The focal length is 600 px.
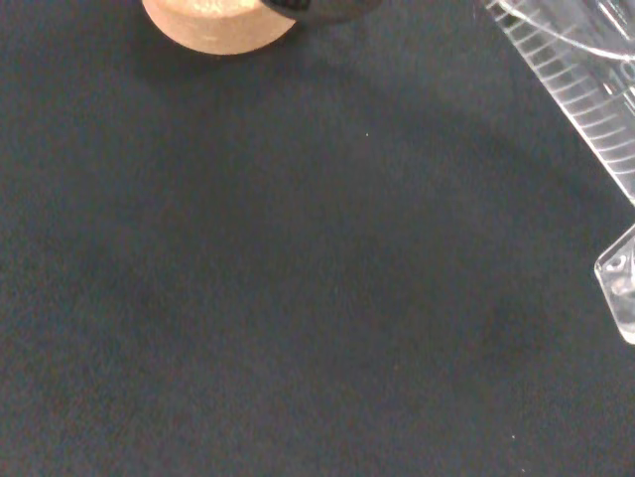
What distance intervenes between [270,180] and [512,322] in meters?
0.117

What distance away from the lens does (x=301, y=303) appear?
249 mm

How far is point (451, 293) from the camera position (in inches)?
9.85

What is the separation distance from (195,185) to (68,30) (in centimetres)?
9.5

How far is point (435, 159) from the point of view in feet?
0.865

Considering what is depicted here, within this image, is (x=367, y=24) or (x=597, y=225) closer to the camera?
(x=597, y=225)

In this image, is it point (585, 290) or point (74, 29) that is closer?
point (585, 290)

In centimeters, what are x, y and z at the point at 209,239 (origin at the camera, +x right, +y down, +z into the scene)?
(-4.6, 0.0, 25.4)

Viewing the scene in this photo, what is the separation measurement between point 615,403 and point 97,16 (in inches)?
10.87

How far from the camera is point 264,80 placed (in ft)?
0.891

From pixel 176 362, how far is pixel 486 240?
0.449 feet

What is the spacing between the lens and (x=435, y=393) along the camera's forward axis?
241 mm

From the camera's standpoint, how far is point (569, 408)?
24.0 cm

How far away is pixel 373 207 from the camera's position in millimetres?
258

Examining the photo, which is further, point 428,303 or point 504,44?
point 504,44

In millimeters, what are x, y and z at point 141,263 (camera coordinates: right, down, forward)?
(-74, 10, 252)

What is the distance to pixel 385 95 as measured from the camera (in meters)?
0.270

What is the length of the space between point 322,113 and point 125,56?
9.2 centimetres

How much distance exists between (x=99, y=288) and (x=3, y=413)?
5.9 centimetres

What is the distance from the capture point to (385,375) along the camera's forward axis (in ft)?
0.796

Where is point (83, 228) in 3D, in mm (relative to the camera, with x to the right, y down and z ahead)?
(-99, -5, 255)
